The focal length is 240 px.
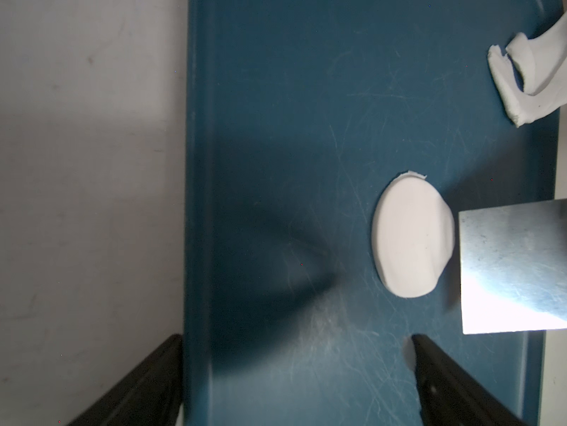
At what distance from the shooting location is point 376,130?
0.121 meters

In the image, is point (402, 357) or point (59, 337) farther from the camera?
point (402, 357)

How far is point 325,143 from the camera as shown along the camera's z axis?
0.112 metres

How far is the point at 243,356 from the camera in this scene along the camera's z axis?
106 millimetres

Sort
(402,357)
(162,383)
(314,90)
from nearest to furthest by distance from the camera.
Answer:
(162,383), (314,90), (402,357)

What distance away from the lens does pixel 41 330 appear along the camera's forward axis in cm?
8.8

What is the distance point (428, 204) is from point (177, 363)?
0.461 ft

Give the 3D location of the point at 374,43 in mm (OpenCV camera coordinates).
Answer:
(47, -82, 118)

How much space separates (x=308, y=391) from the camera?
0.384 ft

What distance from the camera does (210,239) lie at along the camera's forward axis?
0.319 feet

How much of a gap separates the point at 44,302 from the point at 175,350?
47 millimetres

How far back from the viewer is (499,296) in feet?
0.429

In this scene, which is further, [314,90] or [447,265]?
[447,265]

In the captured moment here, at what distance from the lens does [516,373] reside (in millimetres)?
184

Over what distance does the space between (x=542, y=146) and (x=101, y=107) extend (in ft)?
0.943

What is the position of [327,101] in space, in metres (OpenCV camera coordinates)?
(0.021, -0.049, 0.111)

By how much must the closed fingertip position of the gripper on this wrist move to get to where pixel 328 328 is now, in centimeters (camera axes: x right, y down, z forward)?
(1.5, 0.5, 2.3)

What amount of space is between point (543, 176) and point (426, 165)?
0.135m

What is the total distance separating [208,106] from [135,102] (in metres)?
0.026

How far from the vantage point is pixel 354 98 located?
116 mm

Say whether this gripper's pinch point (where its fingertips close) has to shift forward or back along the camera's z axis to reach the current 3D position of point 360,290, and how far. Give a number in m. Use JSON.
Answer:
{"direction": "forward", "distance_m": 0.028}

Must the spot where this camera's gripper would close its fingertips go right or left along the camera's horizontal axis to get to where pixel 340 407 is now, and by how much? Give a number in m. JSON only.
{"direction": "right", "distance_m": 0.023}

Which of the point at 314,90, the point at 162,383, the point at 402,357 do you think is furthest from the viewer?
the point at 402,357

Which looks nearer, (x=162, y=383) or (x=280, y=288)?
(x=162, y=383)

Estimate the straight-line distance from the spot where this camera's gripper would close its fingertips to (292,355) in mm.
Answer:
22

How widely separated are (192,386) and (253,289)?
0.040 meters

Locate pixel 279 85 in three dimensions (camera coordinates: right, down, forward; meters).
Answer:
(-0.001, -0.052, 0.103)
